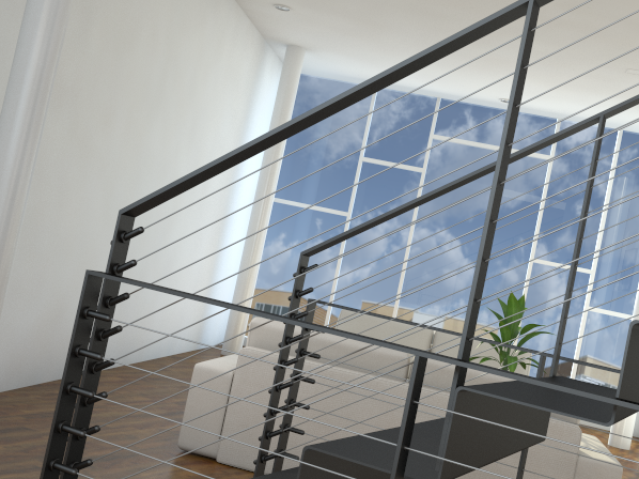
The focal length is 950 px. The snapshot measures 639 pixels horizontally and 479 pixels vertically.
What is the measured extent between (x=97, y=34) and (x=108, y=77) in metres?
0.27

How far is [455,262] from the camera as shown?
796cm

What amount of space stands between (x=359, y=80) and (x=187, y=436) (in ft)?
16.1

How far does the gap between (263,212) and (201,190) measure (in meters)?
0.88

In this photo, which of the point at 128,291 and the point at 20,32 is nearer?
the point at 20,32

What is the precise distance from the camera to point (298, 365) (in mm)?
2786

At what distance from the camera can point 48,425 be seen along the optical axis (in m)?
3.61

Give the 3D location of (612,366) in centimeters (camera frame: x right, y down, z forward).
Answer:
(236, 102, 775)

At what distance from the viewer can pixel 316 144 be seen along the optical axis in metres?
8.18

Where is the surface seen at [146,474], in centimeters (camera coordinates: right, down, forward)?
(-58, 79, 321)

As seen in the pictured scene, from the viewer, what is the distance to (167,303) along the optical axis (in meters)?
6.11

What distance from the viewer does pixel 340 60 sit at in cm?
736

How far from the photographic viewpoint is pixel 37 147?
10.3ft

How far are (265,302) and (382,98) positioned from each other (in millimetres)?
2013

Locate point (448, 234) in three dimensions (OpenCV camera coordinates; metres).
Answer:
(1.08, -0.04, 7.98)

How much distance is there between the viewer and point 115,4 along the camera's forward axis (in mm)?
4348

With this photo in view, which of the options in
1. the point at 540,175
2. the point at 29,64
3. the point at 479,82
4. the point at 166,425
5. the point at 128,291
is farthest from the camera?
the point at 540,175

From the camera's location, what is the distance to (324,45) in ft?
22.9

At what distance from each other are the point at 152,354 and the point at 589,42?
328cm

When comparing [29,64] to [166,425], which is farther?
[166,425]

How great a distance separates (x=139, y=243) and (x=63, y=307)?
94cm

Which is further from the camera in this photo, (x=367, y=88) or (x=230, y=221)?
(x=230, y=221)

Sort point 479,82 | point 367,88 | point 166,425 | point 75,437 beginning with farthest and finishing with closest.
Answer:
point 479,82
point 166,425
point 75,437
point 367,88
